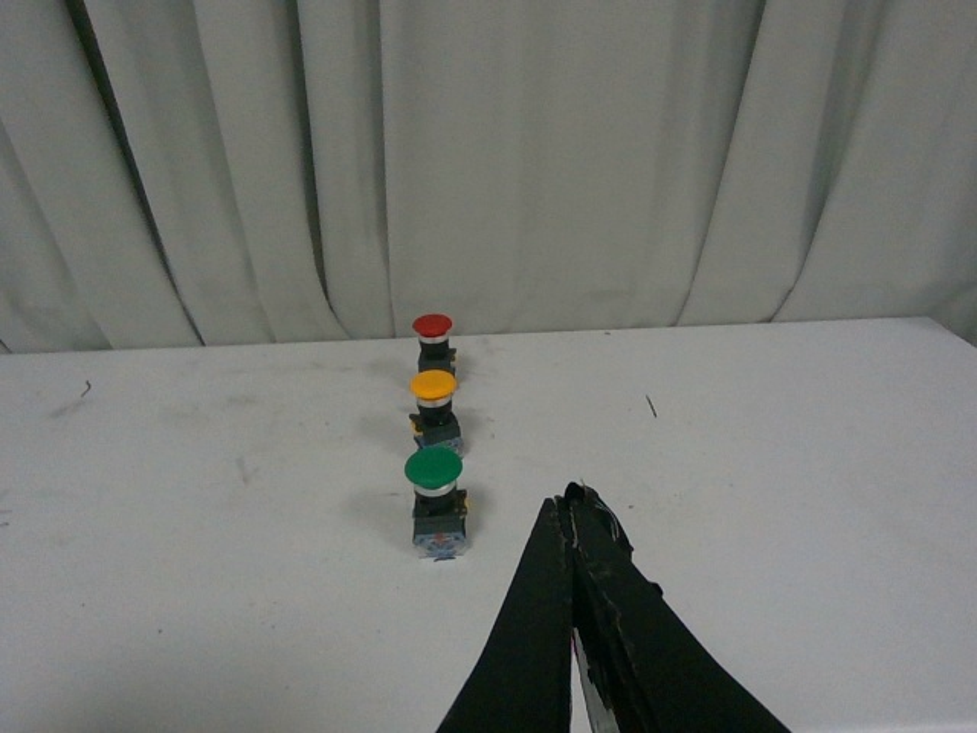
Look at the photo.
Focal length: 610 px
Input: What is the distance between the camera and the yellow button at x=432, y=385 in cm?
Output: I'd say 48.8 cm.
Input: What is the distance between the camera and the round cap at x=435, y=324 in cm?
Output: I'd say 58.0 cm.
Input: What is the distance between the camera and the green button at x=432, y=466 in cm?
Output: I'd say 40.2 cm.
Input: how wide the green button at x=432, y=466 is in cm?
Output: Something like 3.7 cm.
